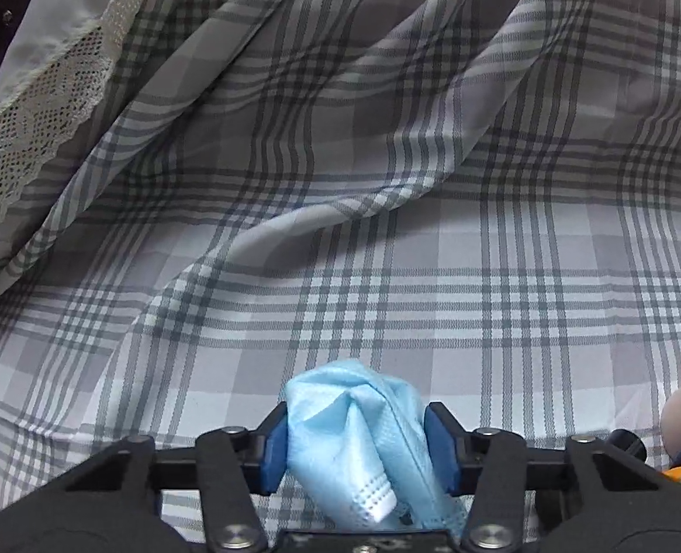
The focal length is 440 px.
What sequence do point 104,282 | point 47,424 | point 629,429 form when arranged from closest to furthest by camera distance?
1. point 629,429
2. point 47,424
3. point 104,282

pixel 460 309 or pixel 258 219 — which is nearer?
pixel 460 309

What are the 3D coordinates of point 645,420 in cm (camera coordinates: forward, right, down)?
(17.7, 15.7, 7.3)

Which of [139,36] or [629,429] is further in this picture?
[139,36]

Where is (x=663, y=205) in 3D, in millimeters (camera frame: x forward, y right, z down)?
(246, 227, -55)

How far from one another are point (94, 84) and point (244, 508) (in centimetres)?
25.7

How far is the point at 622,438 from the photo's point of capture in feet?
0.51

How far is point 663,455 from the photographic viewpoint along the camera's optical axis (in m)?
0.17

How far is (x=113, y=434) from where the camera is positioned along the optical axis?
0.19 meters

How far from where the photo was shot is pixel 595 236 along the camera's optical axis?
0.792ft

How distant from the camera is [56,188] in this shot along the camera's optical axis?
0.24 metres

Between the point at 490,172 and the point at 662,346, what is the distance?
0.15 metres

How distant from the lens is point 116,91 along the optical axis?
0.22 m

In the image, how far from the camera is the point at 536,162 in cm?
25.1

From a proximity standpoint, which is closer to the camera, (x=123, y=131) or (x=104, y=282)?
(x=123, y=131)

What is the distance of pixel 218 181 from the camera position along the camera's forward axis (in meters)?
0.29

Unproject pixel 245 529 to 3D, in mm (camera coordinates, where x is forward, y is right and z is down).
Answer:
(61, -16, 40)

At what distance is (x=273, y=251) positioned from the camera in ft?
0.79

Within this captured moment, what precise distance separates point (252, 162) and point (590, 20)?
235mm

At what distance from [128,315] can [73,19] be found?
0.629ft

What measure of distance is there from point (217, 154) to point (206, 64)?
73 mm

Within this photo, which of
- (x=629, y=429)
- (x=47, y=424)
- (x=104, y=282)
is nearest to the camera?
(x=629, y=429)

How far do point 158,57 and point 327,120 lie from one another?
0.373 feet
